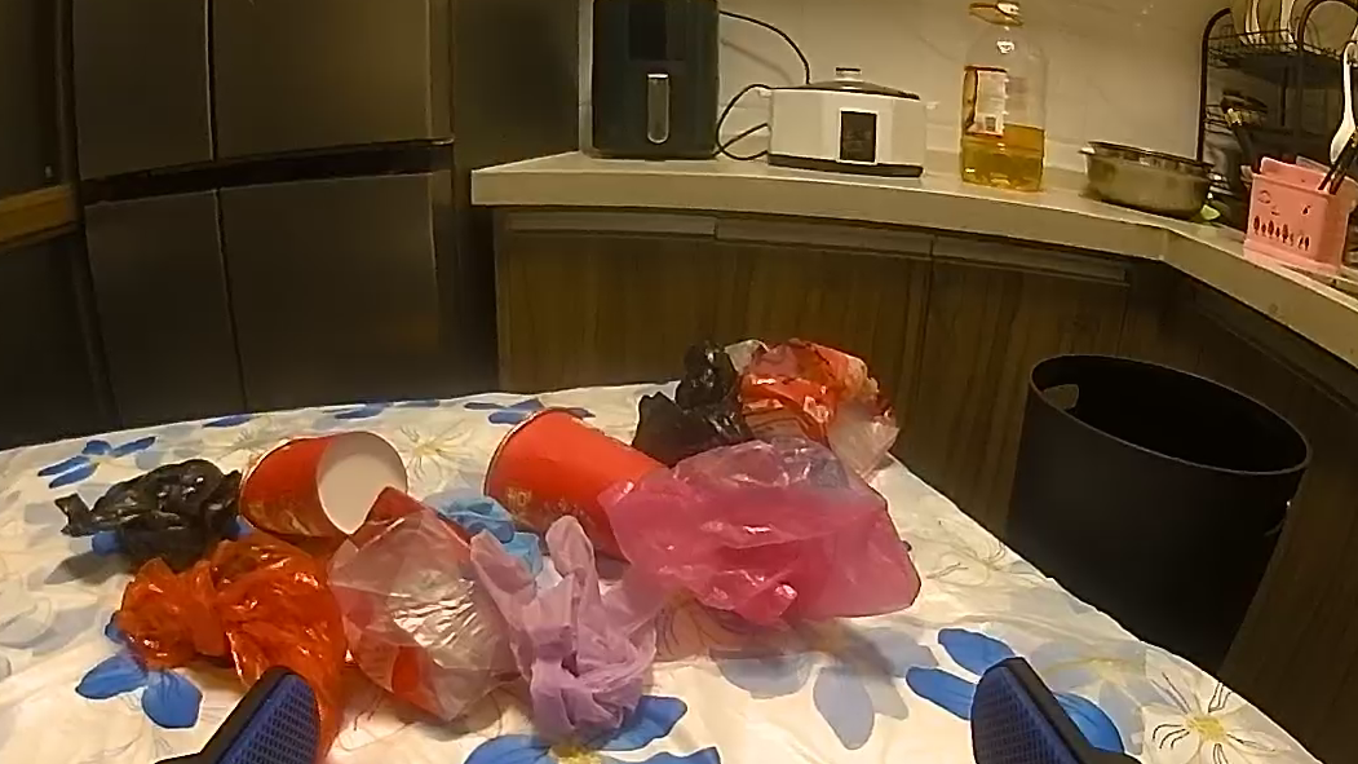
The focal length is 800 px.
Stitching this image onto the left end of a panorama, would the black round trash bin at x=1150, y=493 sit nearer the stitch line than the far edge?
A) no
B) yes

B) yes

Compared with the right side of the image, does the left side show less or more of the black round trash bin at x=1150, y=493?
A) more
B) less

B) less

